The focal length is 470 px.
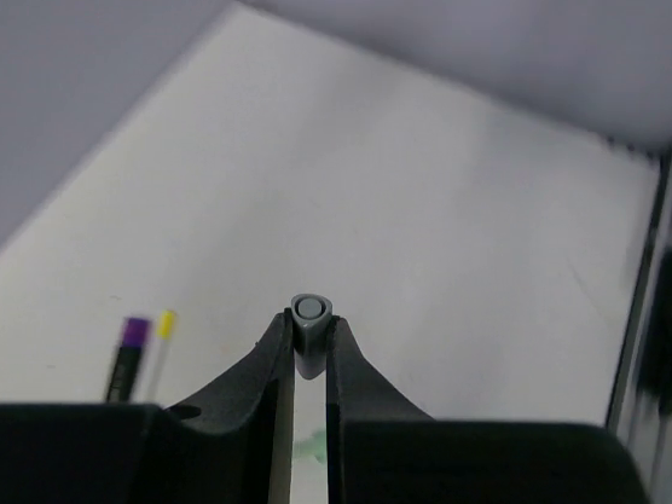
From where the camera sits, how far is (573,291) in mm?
567

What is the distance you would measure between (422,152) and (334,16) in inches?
12.05

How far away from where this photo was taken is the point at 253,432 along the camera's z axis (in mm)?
70

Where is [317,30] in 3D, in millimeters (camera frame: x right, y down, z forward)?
(-29, -349, 756)

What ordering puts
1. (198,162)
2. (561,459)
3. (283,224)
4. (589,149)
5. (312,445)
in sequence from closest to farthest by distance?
1. (561,459)
2. (312,445)
3. (283,224)
4. (198,162)
5. (589,149)

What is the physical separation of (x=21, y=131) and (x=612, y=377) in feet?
2.37

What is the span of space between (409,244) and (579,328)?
0.723 ft

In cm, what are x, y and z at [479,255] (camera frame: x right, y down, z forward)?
(17.6, 0.5, 58.2)

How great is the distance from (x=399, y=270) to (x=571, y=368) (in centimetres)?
22.1

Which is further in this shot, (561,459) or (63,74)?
(63,74)

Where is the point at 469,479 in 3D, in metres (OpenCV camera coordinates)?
(0.009, 0.015, 0.031)

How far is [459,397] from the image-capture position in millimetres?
499

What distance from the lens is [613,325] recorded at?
55.0cm

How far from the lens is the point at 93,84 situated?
1.994ft

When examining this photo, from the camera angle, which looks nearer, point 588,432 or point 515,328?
point 588,432

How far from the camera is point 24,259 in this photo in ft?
1.78

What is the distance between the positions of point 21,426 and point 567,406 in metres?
0.56

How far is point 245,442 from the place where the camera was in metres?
0.06

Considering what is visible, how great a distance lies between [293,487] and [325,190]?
350 millimetres

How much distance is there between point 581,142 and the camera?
2.231 feet

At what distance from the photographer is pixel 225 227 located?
57.9 centimetres

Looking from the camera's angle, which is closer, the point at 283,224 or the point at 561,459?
the point at 561,459

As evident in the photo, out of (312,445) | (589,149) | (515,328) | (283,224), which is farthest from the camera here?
(589,149)
